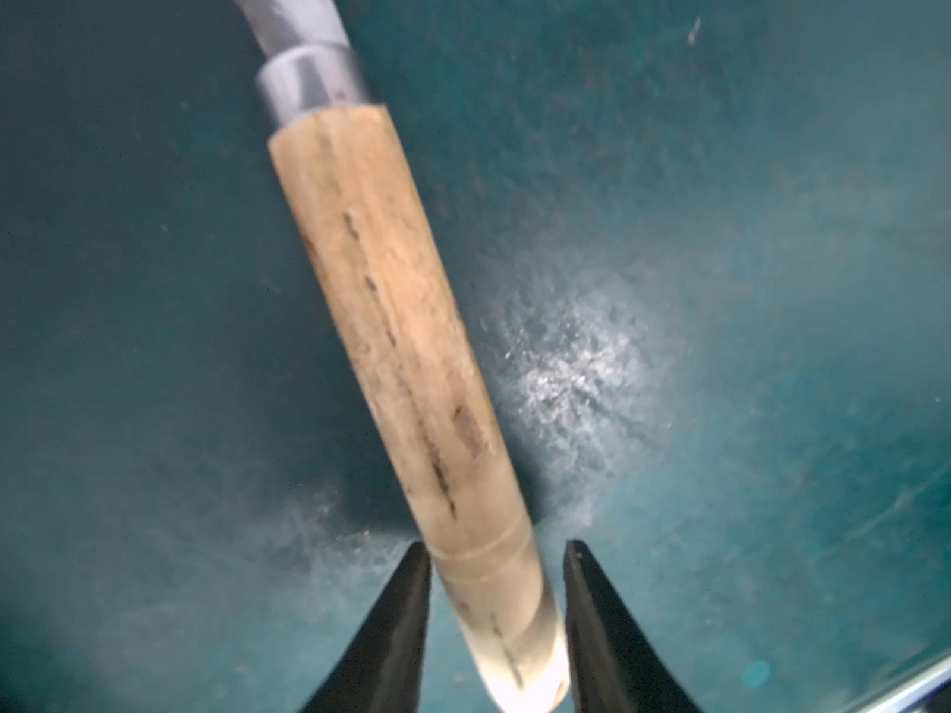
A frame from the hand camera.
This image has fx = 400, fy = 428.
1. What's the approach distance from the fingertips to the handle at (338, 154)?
~0.6 centimeters
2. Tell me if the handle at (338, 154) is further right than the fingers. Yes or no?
No
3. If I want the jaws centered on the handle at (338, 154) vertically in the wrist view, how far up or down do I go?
Up: 8.5 centimeters
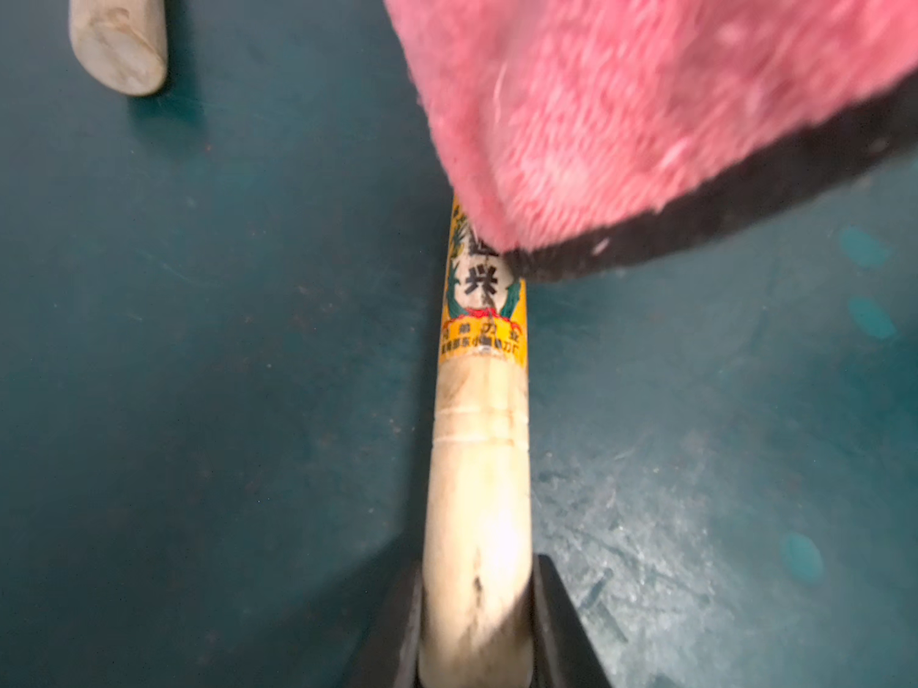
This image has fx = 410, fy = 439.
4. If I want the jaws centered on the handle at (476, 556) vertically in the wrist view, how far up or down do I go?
Up: 2.5 centimeters
